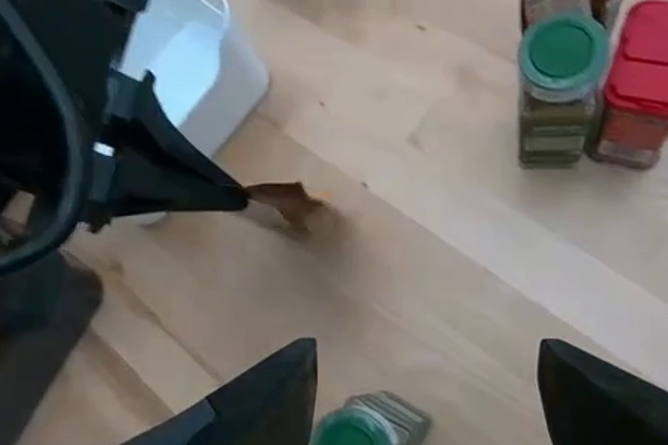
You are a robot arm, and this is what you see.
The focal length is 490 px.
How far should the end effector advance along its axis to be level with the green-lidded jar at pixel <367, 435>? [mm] Measured along the approach axis, the fingertips are short of the green-lidded jar at pixel <367, 435> by 97 mm.
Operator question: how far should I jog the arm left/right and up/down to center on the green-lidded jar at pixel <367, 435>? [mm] Lining up the fingers on the green-lidded jar at pixel <367, 435> means moving them 17 mm to the left and 102 mm down.
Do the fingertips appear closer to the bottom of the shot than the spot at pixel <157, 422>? No.
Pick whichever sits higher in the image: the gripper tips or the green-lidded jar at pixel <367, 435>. In the image, the gripper tips appear higher than the green-lidded jar at pixel <367, 435>.
